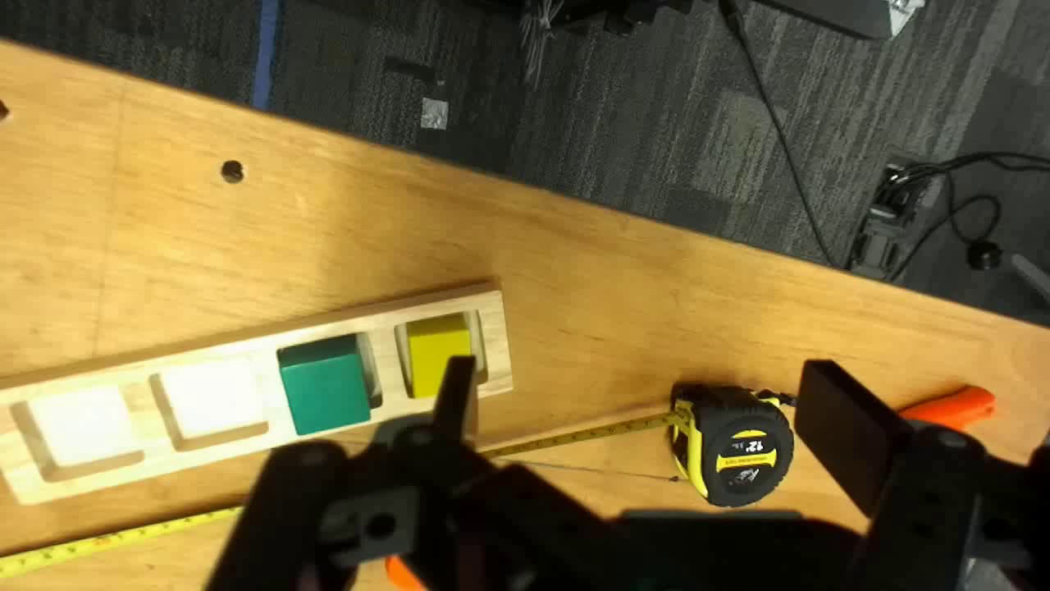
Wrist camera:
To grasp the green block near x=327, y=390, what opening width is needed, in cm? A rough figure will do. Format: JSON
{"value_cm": 3}
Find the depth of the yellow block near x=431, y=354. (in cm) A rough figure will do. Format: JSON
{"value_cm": 27}
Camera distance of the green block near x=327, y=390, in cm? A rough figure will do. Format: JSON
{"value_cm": 26}
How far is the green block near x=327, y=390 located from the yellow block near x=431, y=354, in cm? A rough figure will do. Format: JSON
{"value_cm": 5}
